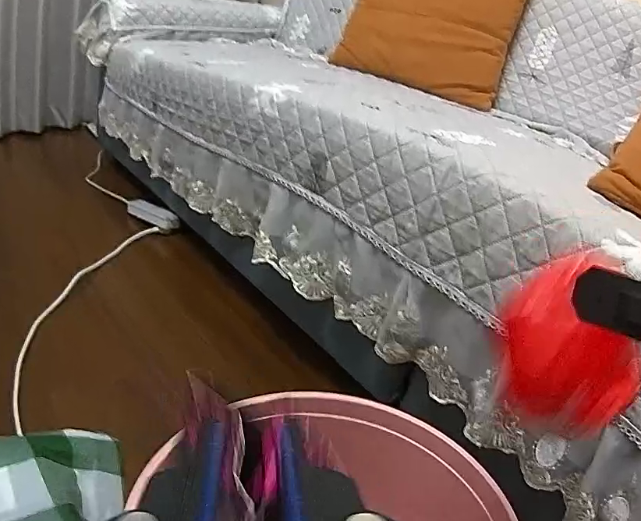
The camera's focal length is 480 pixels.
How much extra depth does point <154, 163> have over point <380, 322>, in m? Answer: approximately 0.469 metres
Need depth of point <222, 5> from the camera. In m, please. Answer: approximately 1.533 metres
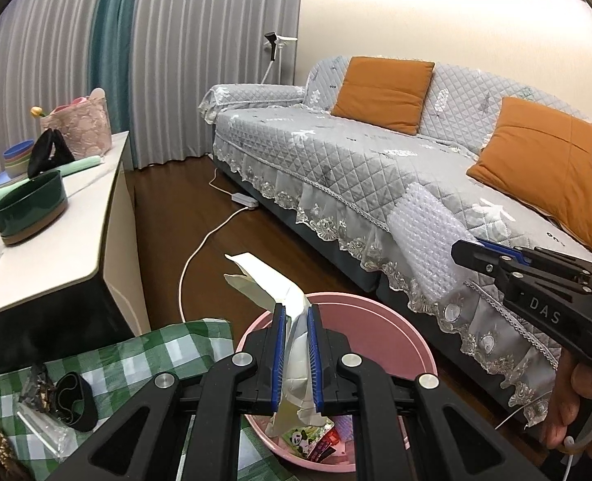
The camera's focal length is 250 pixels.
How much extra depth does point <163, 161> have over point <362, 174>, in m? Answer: approximately 1.234 metres
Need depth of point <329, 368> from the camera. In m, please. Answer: approximately 0.074 metres
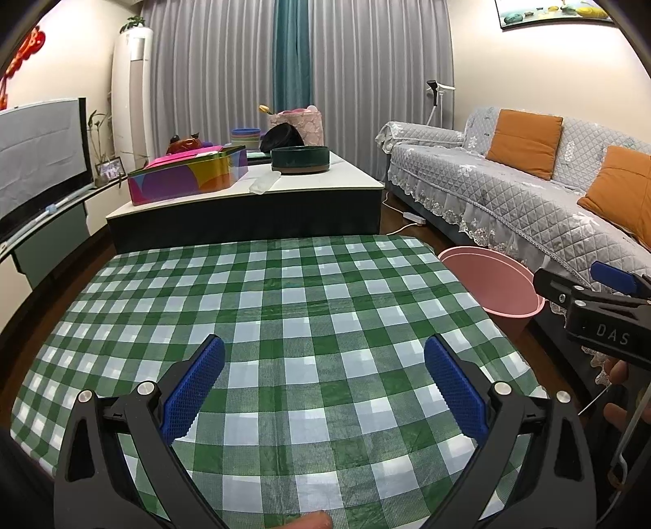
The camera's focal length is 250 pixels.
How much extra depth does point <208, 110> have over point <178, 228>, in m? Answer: approximately 1.325 metres
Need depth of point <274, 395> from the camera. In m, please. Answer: approximately 0.204 metres
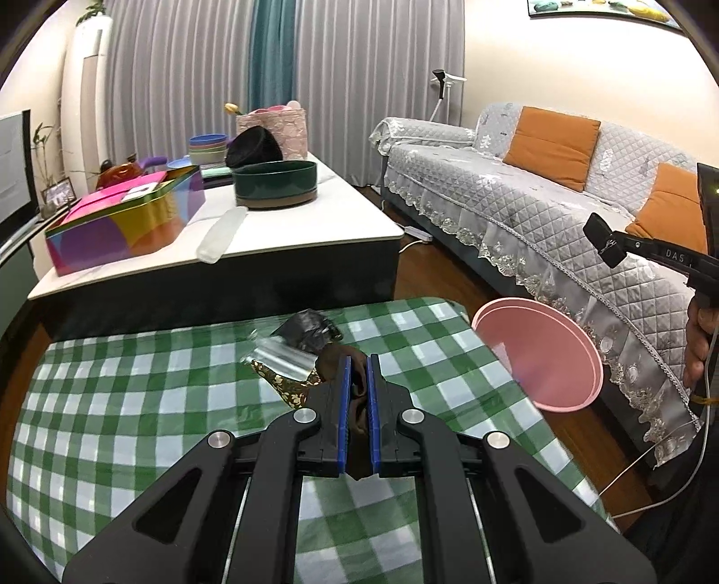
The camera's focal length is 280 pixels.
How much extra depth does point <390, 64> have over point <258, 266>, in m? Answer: approximately 1.327 metres
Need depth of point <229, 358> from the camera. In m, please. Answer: approximately 0.286 metres
